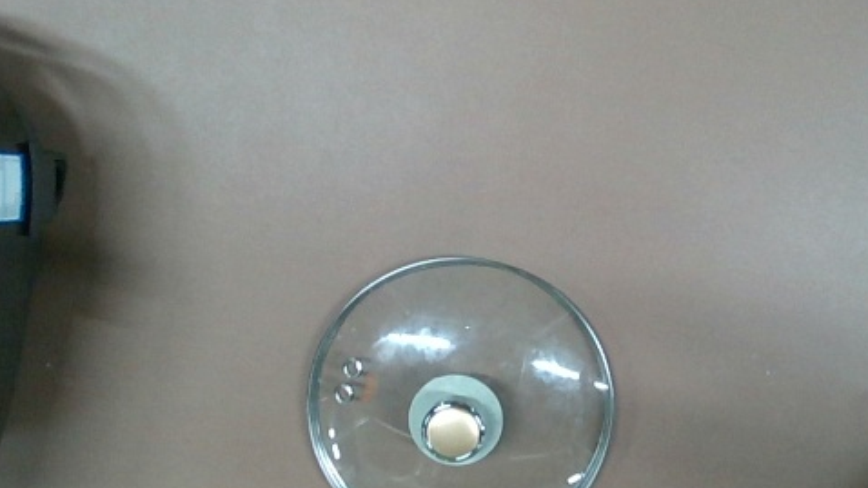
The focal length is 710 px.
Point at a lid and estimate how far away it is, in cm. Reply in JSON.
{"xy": [380, 434], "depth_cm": 56.3}
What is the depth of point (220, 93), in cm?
53.2
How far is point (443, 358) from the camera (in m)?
0.556
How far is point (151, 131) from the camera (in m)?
0.535
